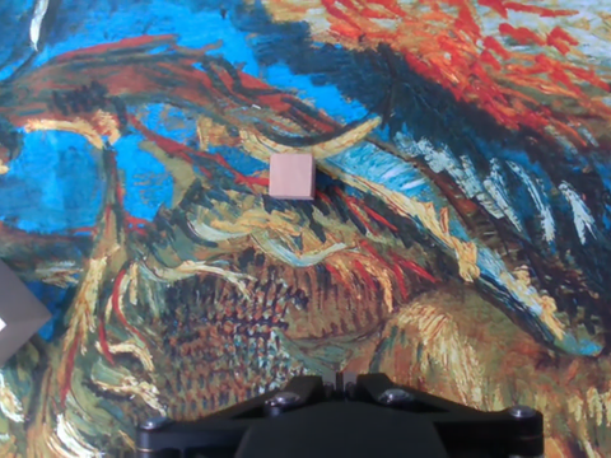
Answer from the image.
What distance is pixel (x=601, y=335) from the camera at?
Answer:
I'd say 0.405 metres.
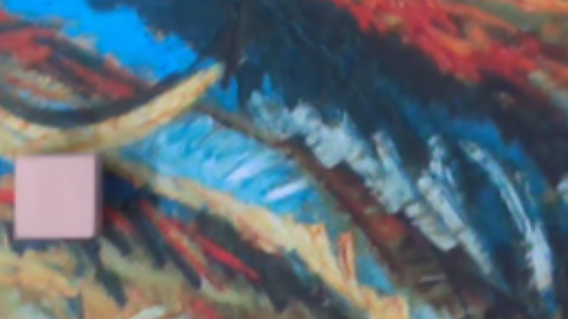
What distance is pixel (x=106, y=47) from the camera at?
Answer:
I'd say 0.387 metres.
